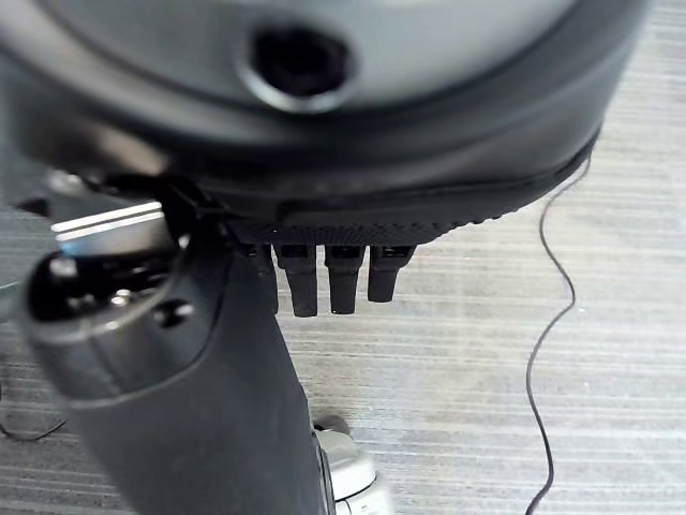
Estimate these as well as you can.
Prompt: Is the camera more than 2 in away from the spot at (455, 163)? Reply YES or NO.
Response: YES

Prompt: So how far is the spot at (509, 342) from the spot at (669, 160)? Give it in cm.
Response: 60.2 cm

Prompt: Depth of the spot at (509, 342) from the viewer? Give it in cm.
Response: 67.7 cm

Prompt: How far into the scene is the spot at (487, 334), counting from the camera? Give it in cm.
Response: 68.3 cm

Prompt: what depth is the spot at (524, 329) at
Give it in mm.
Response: 684 mm

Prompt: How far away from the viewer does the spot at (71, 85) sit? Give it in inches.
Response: 1.8 in

